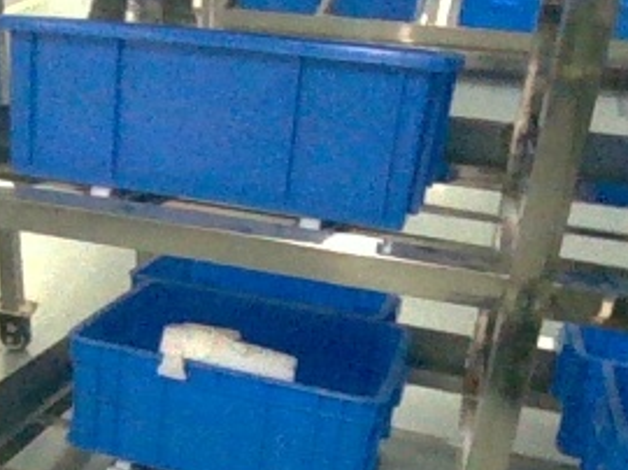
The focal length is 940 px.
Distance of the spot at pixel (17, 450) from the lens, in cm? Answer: 131.0
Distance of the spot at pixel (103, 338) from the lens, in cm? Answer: 131.6
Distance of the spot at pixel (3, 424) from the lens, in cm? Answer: 130.0
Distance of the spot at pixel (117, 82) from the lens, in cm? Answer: 99.2
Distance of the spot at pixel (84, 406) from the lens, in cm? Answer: 122.5
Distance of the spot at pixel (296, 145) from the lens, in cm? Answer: 97.2
